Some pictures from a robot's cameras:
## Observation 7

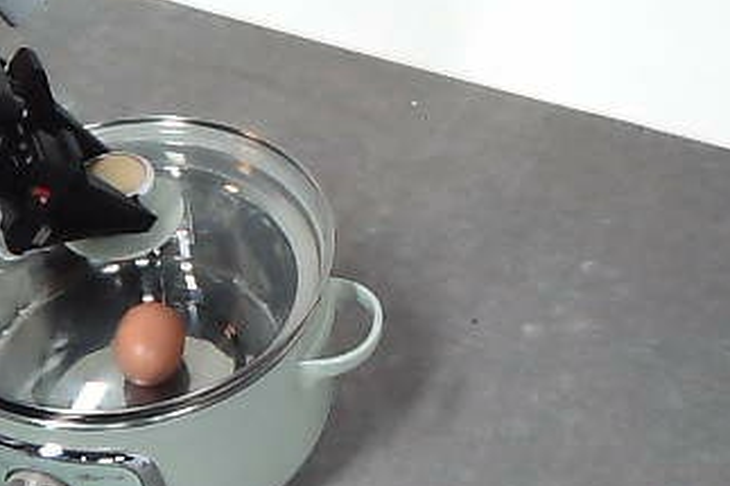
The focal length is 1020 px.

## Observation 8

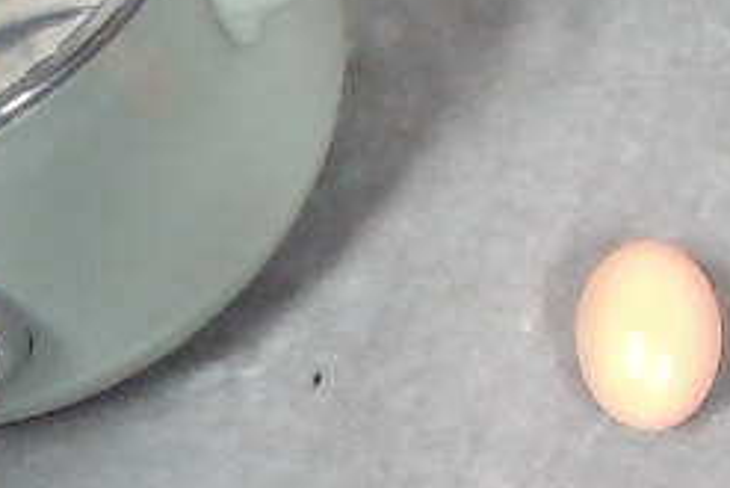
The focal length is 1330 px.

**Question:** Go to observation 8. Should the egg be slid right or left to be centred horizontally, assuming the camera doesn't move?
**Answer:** left

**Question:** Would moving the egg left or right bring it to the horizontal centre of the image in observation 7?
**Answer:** right

